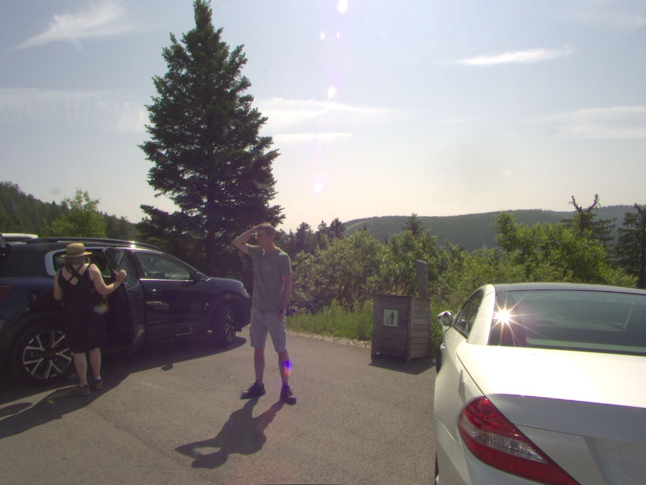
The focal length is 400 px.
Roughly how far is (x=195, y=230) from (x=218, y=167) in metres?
2.62

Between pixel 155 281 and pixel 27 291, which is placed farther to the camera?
pixel 155 281

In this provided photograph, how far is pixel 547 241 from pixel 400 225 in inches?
480

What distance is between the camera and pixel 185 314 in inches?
230

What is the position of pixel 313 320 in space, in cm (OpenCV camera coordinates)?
(-22, 166, 879)

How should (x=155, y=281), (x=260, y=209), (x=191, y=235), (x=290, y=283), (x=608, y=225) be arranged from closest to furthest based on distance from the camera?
1. (x=290, y=283)
2. (x=155, y=281)
3. (x=260, y=209)
4. (x=191, y=235)
5. (x=608, y=225)

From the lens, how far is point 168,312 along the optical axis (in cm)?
560

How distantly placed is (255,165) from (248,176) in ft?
1.75

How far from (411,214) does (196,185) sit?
53.5 feet

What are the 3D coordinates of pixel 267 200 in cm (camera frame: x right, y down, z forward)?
(-219, -159, 1555)

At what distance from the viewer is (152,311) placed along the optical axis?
5369 mm

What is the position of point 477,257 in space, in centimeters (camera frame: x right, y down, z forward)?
(647, 62, 1704)

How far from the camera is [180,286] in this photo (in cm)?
598

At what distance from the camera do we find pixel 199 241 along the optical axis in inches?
694

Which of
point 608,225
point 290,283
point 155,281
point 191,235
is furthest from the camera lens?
point 608,225

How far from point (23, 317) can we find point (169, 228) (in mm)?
11309

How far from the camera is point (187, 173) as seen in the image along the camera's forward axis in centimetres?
1637

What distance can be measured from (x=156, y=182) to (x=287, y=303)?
1418 cm

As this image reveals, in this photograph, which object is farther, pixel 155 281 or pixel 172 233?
pixel 172 233

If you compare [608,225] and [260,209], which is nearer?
[260,209]

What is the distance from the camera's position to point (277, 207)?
15918mm

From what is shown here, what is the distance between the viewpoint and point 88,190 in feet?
61.1

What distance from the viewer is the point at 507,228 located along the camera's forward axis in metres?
15.9
